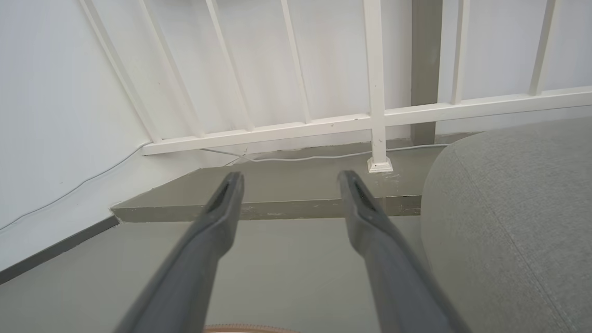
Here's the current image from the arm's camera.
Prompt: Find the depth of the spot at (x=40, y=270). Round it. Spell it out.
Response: Eighty-three centimetres.

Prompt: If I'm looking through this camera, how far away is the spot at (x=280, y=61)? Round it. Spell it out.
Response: Ninety-three centimetres.

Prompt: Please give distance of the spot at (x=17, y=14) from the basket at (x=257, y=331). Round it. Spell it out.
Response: One hundred two centimetres.

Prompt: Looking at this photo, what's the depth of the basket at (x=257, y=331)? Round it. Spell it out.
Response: Forty-one centimetres.

